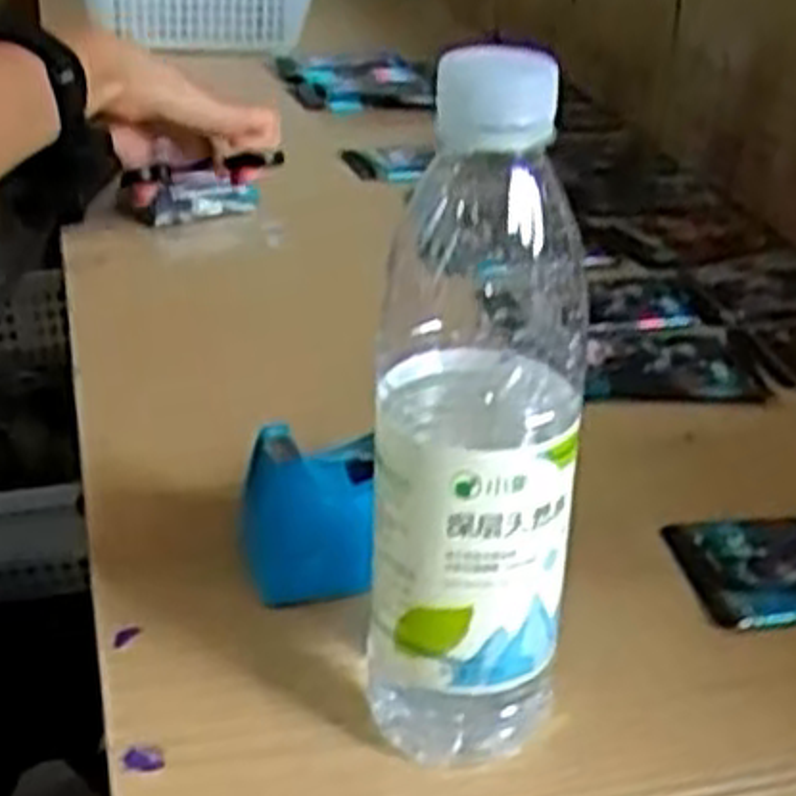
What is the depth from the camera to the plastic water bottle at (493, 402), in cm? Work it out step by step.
Edge pixels: (498, 43), (457, 760)
Real size across the line of sight ≈ 22.0 cm
Size in pixels = √((498 − 457)² + (760 − 43)²) = 718 px
Focal length ≈ 1300 px
Distance from the camera = focal length × real size / size in pixels = 1300 × 22.0 / 718 = 39.8 cm
